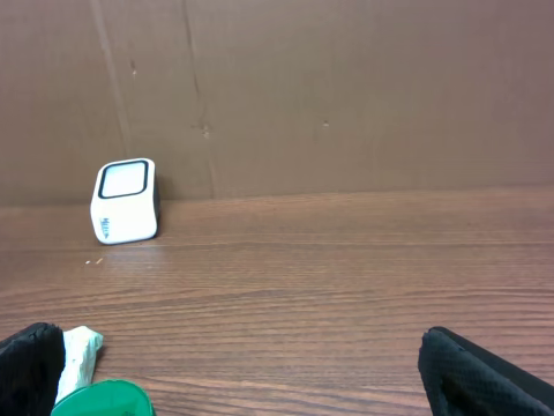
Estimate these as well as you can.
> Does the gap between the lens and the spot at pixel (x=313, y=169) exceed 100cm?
No
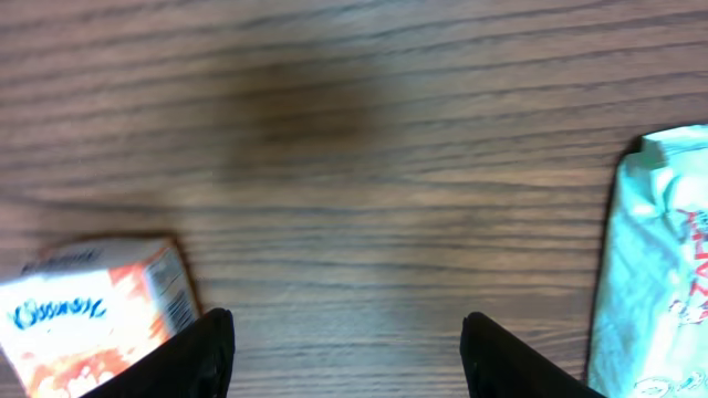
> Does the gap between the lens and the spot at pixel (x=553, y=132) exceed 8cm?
Yes
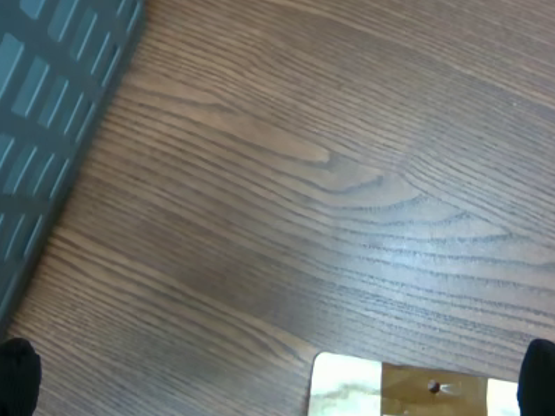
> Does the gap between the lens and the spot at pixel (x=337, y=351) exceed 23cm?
Yes
